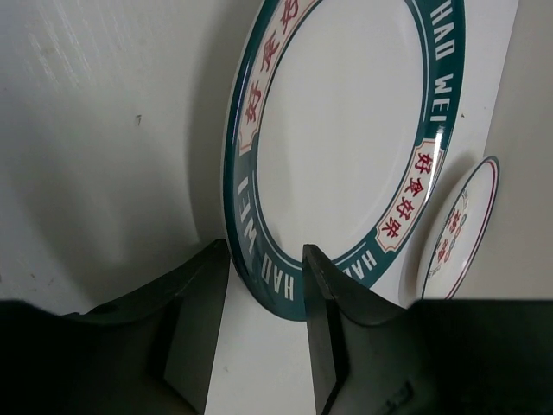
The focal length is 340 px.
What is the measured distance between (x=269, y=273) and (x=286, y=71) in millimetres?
87

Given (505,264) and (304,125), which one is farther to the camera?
(505,264)

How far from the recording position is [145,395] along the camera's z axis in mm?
68

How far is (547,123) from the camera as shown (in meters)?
0.36

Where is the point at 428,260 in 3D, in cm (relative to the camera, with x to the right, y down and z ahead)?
(14.6, 4.8, 32.4)

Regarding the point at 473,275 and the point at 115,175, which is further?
the point at 473,275

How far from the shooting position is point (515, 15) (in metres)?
0.34

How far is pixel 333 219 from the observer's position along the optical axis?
7.96 inches

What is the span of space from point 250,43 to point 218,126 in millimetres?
37

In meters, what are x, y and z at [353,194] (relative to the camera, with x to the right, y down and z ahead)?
(0.048, -0.010, 0.209)

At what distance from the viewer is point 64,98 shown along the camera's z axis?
92 mm

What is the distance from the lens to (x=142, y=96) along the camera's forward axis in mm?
107

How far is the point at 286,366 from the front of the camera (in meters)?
0.23

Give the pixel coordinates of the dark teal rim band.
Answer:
(446, 65)

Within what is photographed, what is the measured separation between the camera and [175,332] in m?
0.08

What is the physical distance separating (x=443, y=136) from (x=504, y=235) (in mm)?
286

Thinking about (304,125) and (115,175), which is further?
(304,125)

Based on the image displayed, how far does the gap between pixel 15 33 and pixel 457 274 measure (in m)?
0.50
